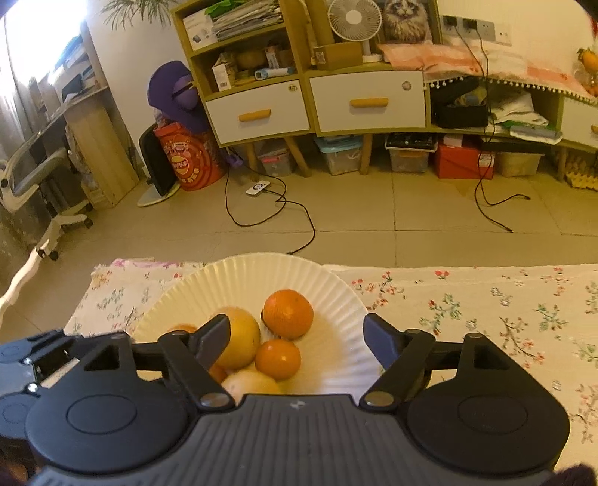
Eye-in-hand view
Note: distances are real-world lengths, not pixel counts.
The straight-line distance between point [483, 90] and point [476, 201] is 0.367 m.
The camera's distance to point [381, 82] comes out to 0.697 m.
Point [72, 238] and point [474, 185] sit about 2.094 m from each other.
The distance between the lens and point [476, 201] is 0.756 m.
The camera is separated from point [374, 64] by 0.691 m.
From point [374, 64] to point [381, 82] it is 0.072 m.
